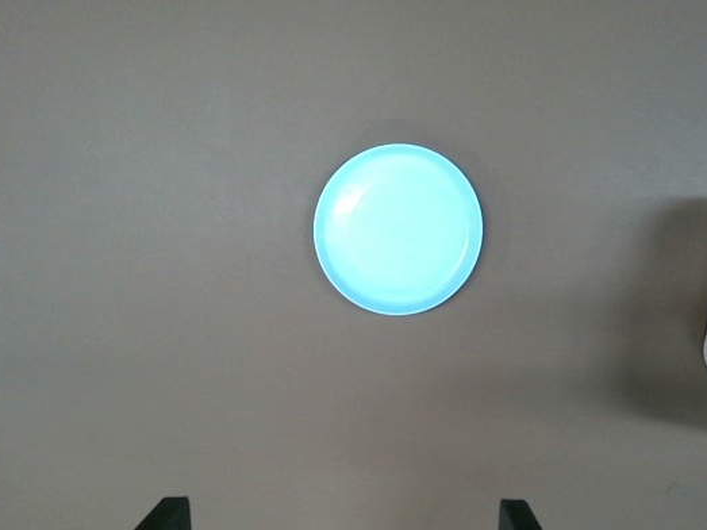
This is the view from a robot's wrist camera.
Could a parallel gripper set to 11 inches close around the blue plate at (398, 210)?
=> yes
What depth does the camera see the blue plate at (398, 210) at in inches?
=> 23
